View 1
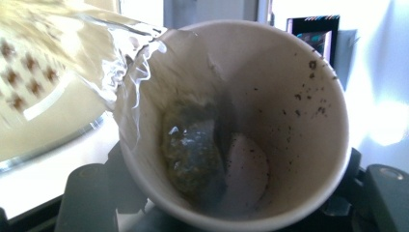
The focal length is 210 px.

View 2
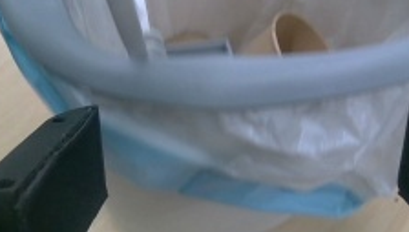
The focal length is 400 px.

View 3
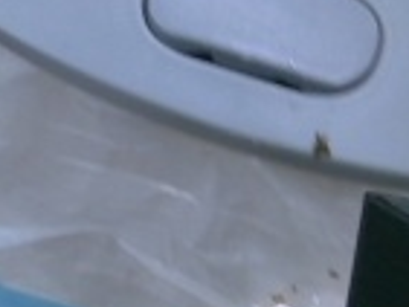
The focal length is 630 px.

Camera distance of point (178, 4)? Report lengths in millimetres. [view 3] The depth is 115 millimetres.
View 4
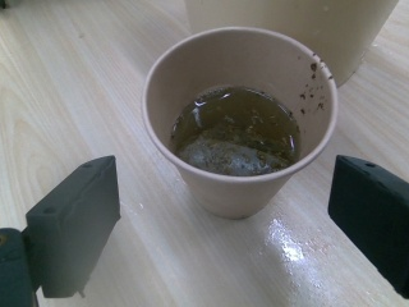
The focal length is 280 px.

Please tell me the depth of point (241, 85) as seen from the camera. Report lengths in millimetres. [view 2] About 122 millimetres from the camera.
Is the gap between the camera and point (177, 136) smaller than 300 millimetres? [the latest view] Yep
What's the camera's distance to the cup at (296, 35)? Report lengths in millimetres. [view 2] The depth is 298 millimetres.
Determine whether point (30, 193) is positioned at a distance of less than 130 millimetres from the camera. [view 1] Nope
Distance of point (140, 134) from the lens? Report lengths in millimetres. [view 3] Point (140, 134) sits about 127 millimetres away.
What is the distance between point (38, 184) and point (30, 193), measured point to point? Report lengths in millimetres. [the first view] Somewhere around 11 millimetres.
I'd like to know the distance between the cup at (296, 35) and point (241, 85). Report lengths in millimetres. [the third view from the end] About 193 millimetres, straight-line.
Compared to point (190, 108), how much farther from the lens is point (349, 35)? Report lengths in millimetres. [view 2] Something like 147 millimetres.
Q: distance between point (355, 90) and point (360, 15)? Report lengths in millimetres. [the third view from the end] Roughly 144 millimetres in a straight line.
